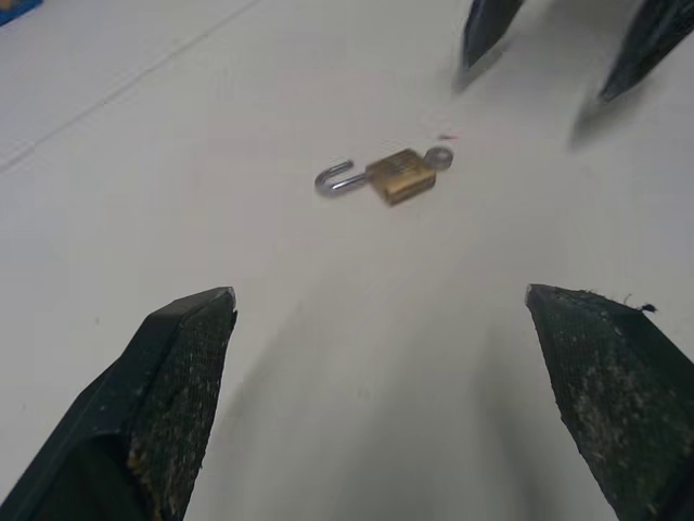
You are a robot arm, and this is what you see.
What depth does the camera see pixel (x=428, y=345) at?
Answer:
14.7 cm
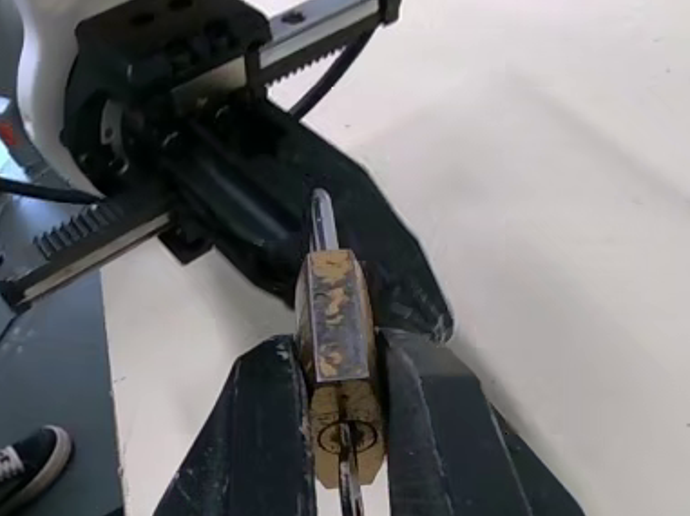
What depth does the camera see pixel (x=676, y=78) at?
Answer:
27.6 cm
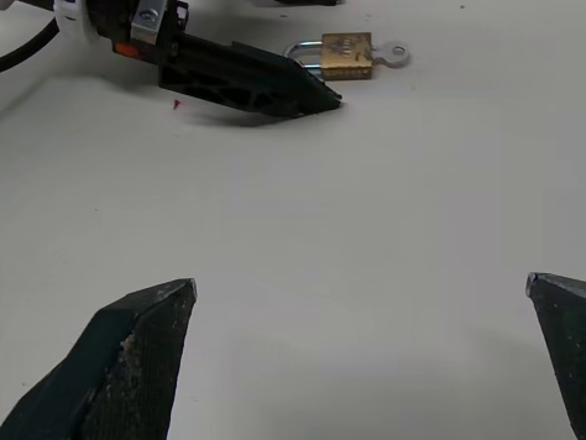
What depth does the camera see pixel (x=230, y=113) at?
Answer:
22.2 cm
